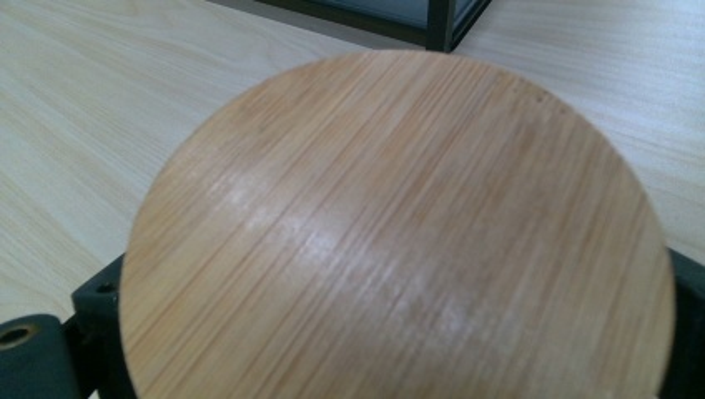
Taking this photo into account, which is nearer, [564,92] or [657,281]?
[657,281]

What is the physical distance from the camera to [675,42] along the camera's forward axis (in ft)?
0.600

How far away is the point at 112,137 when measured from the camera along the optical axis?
0.627 ft

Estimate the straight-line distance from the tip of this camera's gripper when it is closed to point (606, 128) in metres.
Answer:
0.119

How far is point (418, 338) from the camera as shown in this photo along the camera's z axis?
41 millimetres

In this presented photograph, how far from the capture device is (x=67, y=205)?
0.551ft

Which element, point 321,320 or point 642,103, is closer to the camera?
point 321,320

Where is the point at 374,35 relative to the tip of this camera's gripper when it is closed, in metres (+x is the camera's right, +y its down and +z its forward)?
(0.005, -0.103, 0.100)

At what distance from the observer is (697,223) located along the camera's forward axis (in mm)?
130

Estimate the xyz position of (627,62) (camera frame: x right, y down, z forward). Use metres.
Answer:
(0.137, -0.068, 0.179)

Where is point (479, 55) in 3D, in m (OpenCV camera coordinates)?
(0.069, -0.077, 0.193)

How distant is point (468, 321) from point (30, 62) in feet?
1.056

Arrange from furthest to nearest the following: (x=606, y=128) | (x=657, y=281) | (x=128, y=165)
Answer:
1. (x=128, y=165)
2. (x=606, y=128)
3. (x=657, y=281)

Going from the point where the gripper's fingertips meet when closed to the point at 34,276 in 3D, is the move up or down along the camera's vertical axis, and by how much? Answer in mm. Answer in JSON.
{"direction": "down", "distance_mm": 26}

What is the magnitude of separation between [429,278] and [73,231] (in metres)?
0.176

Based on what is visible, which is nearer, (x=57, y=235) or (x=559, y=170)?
(x=559, y=170)

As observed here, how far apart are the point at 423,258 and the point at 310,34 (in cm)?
21.2

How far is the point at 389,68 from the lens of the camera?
0.059m

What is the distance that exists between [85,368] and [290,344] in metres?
0.048

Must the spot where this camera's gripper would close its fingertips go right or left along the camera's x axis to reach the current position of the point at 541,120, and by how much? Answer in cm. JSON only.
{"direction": "right", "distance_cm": 1.7}

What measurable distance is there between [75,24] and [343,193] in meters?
0.323

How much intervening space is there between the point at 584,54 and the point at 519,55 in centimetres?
3.2

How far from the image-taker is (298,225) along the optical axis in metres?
0.046

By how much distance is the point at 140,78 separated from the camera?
21.7 centimetres

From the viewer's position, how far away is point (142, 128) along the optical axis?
0.192 meters

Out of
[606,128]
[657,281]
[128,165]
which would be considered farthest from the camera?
[128,165]

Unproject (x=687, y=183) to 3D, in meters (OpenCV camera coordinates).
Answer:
(0.130, -0.006, 0.139)
